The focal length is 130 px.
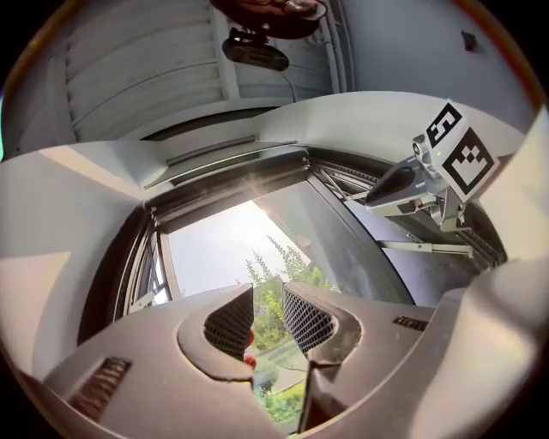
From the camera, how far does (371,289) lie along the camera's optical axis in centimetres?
37.3

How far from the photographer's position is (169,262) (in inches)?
12.95

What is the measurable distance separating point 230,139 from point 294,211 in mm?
868

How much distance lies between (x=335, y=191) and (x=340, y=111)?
12.30 inches

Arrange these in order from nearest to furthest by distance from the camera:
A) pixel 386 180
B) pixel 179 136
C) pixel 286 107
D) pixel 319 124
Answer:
pixel 386 180, pixel 319 124, pixel 286 107, pixel 179 136

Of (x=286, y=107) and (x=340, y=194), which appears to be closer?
(x=340, y=194)

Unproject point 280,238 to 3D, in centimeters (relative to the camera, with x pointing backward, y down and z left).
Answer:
(-44.4, 6.7, -2.5)

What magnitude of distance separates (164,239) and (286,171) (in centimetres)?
52.8

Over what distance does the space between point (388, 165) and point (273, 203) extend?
422 millimetres

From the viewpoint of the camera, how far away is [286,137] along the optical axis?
705 mm

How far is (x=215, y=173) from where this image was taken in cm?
43.0

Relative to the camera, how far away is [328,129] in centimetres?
44.9

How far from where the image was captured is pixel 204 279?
34.0cm

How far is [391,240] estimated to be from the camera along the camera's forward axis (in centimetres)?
35.9

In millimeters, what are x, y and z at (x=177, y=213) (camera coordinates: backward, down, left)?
(-387, -20, 333)

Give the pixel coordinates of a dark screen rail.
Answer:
(225,165)

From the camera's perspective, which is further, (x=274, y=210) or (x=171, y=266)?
(x=274, y=210)

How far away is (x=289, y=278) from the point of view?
0.379 meters
